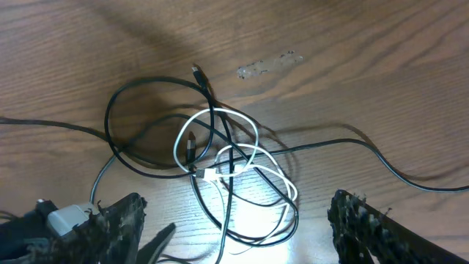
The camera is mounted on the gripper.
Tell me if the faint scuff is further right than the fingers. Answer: yep
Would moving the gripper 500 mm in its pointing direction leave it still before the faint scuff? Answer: nope
